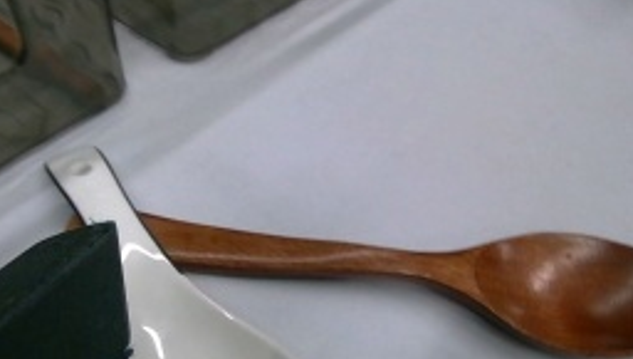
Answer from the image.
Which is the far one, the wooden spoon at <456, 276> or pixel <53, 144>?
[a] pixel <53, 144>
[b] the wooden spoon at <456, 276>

a

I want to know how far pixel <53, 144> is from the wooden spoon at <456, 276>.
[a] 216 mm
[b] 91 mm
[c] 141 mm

c

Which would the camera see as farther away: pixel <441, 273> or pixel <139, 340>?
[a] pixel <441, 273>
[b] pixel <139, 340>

a

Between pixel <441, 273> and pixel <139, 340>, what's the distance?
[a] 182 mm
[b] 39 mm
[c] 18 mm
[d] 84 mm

d

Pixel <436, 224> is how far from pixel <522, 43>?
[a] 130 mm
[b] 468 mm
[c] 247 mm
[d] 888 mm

a

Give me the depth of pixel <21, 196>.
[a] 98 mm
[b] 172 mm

b

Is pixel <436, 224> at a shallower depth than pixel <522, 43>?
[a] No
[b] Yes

b

